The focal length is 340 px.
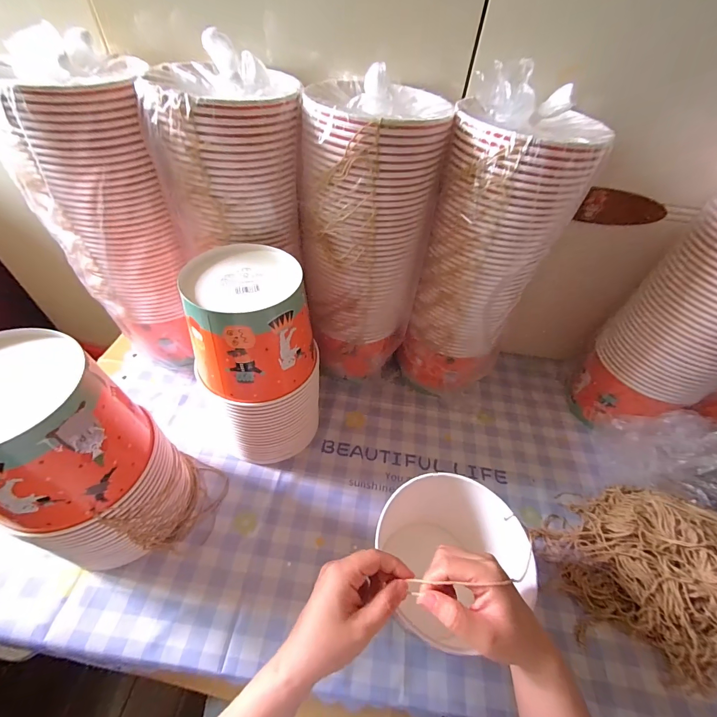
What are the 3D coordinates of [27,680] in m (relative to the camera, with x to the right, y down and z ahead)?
(-0.836, 0.812, 0.865)

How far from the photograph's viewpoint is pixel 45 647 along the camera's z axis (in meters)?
0.384

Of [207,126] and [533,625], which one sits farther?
[207,126]

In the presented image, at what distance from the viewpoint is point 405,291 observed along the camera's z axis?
0.510 m

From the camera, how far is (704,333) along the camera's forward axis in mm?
457

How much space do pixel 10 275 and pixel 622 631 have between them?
1.407 meters

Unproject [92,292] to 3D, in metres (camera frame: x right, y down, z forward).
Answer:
(-0.390, -0.097, 0.502)

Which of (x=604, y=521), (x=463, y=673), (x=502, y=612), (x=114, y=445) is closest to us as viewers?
(x=502, y=612)

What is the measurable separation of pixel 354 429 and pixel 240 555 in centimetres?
24.9

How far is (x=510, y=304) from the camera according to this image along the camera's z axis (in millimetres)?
484

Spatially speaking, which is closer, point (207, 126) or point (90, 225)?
point (207, 126)

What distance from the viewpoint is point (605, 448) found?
1.861 ft

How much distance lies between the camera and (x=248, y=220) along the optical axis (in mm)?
415

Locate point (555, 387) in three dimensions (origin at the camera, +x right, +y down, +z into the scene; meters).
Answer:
(0.403, 0.060, 0.703)

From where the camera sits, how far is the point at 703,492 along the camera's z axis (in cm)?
51.5

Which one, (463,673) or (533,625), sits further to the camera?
(463,673)

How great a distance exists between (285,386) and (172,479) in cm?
19.0

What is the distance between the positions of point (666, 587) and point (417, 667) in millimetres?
330

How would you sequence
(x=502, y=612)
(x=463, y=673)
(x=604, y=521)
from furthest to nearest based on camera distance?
1. (x=604, y=521)
2. (x=463, y=673)
3. (x=502, y=612)

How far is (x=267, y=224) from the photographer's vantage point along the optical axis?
0.422m

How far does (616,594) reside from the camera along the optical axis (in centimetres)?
45.7

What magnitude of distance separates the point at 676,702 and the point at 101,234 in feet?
2.921

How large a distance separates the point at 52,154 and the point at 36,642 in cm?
54.1
